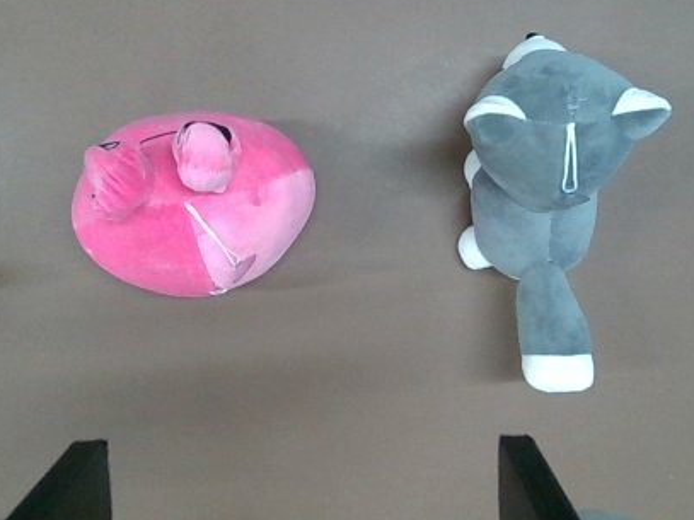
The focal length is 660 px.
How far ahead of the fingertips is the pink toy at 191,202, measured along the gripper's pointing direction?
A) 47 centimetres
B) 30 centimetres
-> B)
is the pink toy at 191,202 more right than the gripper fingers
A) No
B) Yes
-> A)
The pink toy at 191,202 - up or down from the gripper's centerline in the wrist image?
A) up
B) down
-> A)
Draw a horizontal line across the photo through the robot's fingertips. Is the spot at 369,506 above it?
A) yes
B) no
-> B)
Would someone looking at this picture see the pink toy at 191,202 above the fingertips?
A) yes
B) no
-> A)
